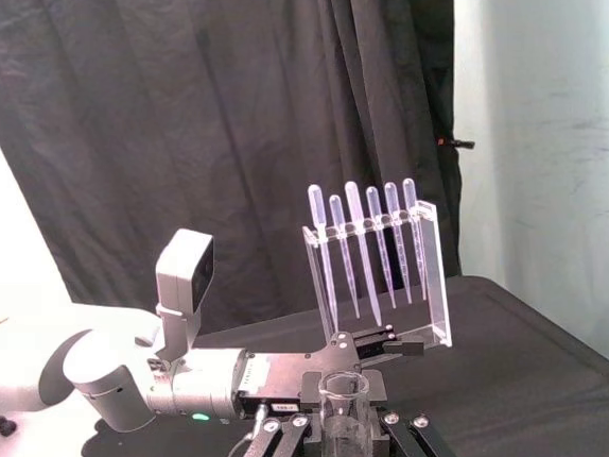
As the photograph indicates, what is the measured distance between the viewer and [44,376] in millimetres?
369

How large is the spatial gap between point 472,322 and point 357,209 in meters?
0.248

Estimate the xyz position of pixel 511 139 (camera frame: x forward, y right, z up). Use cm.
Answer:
(101.9, 51.4, 22.0)

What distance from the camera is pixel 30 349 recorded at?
380 millimetres

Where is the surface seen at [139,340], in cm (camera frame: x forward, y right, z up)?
(36.7, -14.4, -9.8)

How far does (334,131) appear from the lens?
39.57 inches

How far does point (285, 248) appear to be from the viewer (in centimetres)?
118.3

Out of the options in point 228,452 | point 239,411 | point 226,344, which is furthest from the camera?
point 226,344

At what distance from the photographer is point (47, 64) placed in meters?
1.163

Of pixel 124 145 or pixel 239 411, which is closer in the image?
pixel 239 411

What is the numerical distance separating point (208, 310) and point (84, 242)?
0.432m

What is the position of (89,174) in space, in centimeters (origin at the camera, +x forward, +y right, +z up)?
(122.7, -62.2, 15.5)

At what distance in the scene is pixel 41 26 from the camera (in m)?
1.138

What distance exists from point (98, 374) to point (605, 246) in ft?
2.845

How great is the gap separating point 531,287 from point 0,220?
197.9 cm

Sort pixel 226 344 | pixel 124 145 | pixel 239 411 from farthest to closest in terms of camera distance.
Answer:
pixel 124 145
pixel 226 344
pixel 239 411

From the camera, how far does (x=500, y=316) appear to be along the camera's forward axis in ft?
1.895

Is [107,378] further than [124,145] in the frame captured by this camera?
No

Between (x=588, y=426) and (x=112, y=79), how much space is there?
1242 mm

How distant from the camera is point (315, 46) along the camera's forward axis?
990 mm

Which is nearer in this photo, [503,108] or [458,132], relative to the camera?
[503,108]

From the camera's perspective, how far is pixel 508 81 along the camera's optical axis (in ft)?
3.215

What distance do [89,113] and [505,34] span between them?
3.580 feet
